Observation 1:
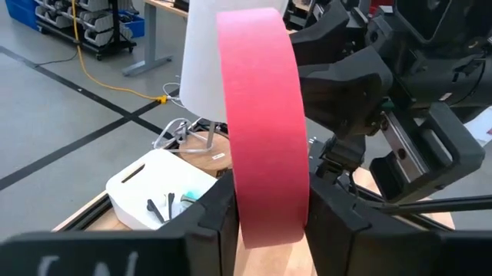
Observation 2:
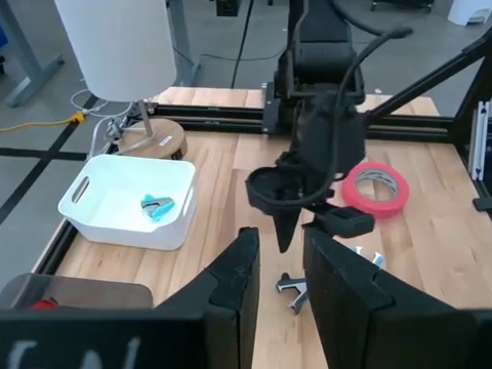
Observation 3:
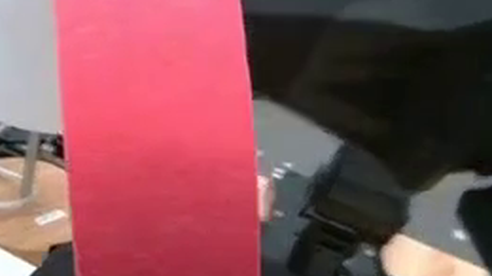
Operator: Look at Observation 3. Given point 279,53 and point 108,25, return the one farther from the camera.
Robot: point 279,53
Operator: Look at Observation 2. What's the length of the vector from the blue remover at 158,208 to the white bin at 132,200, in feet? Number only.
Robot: 0.2
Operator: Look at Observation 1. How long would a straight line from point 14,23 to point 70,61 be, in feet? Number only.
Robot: 3.6
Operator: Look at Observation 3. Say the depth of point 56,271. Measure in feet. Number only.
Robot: 0.3
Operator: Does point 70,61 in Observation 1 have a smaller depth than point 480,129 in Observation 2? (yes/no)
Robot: no
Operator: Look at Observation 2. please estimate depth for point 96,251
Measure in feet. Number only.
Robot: 1.8
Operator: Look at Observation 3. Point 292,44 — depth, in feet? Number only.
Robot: 0.5
